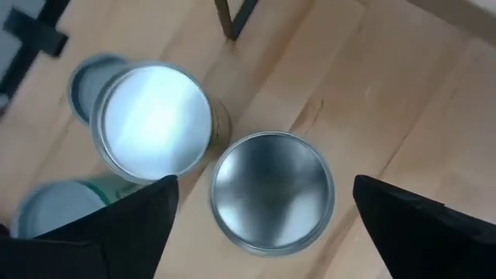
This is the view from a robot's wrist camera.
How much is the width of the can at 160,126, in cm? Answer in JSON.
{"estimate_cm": 6.7}
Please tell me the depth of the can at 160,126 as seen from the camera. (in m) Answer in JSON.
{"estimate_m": 0.140}
